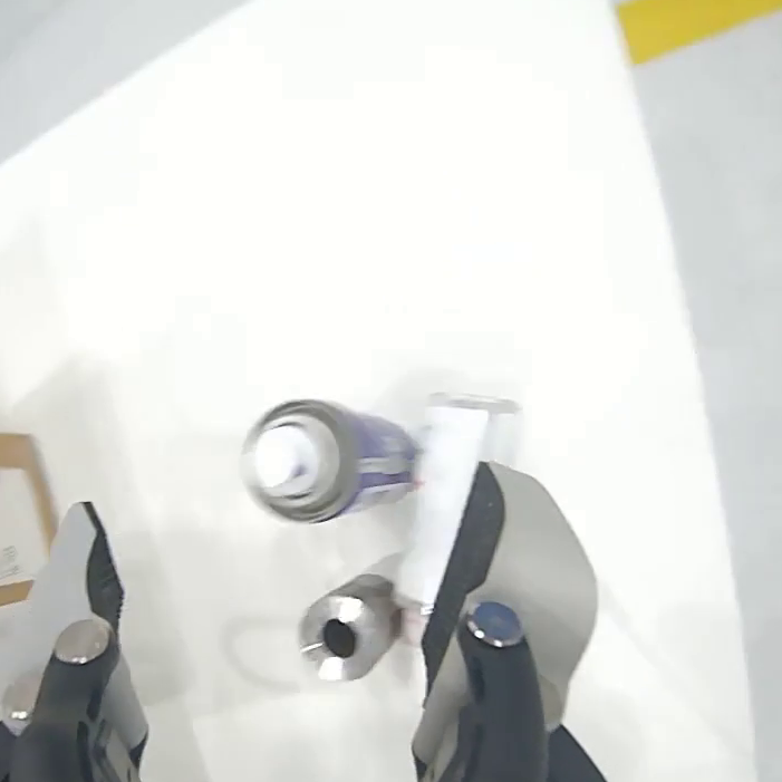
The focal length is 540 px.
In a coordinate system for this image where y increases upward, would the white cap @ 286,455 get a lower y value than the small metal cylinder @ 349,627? No
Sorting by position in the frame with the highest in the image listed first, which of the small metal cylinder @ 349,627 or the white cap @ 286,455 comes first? The white cap
